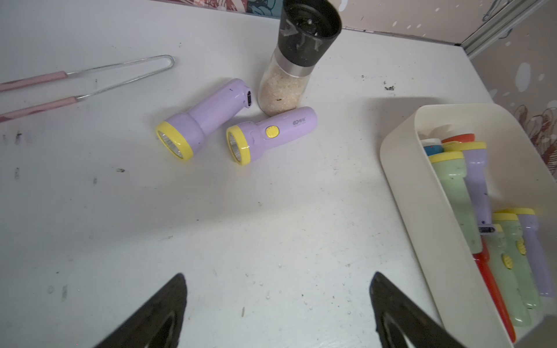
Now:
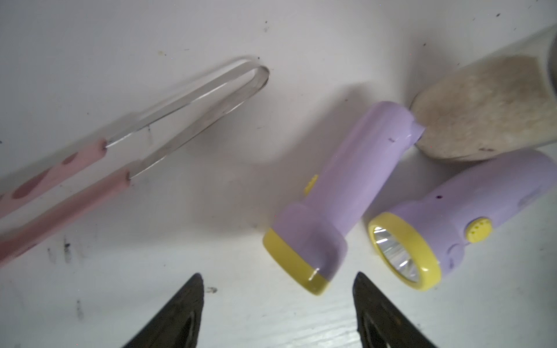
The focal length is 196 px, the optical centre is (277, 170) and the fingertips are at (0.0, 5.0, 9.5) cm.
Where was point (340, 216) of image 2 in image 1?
[203, 122]
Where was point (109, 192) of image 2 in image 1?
[61, 103]
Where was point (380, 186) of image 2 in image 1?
[227, 113]
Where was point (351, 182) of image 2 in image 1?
[210, 106]
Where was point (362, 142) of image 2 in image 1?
[218, 91]
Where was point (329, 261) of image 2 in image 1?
[195, 141]
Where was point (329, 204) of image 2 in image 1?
[197, 114]
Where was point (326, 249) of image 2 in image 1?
[194, 135]
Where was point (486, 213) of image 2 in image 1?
[276, 124]
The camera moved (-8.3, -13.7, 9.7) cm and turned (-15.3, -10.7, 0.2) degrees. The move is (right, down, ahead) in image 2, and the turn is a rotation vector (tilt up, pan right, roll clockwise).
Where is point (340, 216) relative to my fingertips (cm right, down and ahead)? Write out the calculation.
In image 1: (203, 122)
Lens distortion: small
Corrected for the turn = (203, 122) rotated by (15.3, 10.7, -0.2) degrees = (237, 66)
Parallax in y = 66 - 216 = -150 px
Pixels from centre = 66 - 170 = -104 px
Depth = (focal length · move down - pixels from centre · move ahead) / parallax = (196 · (-13.7) - (-104) · 9.7) / (-150) = (-2685.2 - (-1008.8)) / (-150) = -1676.4 / (-150) = 11.2 cm
Right of the camera = (x - centre x) · depth / focal length = (340 - 277) · 11.2 / 196 = 3.6 cm
Down from the camera = (y - centre y) · depth / focal length = (216 - 170) · 11.2 / 196 = 2.6 cm
From the fingertips = (right, down, depth) - fingertips = (3.6, 2.6, 11.2) - (0.0, 5.0, 9.5) = (3.6, -2.4, 1.7) cm
If I closed now, would that point be between the fingertips? no
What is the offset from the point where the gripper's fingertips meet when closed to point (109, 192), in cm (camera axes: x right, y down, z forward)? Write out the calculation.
In image 1: (61, 103)
Lens distortion: small
Corrected for the turn = (61, 103) rotated by (15.3, 10.7, -0.2) degrees = (109, 56)
Parallax in y = 56 - 192 = -136 px
Pixels from centre = 56 - 170 = -114 px
Depth = (focal length · move down - pixels from centre · move ahead) / parallax = (196 · (-13.7) - (-114) · 9.7) / (-136) = (-2685.2 - (-1105.8)) / (-136) = -1579.4 / (-136) = 11.6 cm
Right of the camera = (x - centre x) · depth / focal length = (109 - 277) · 11.6 / 196 = -9.9 cm
Down from the camera = (y - centre y) · depth / focal length = (192 - 170) · 11.6 / 196 = 1.3 cm
From the fingertips = (right, down, depth) - fingertips = (-9.9, 1.3, 11.6) - (0.0, 5.0, 9.5) = (-9.9, -3.7, 2.1) cm
If I closed now, would that point be between the fingertips? no
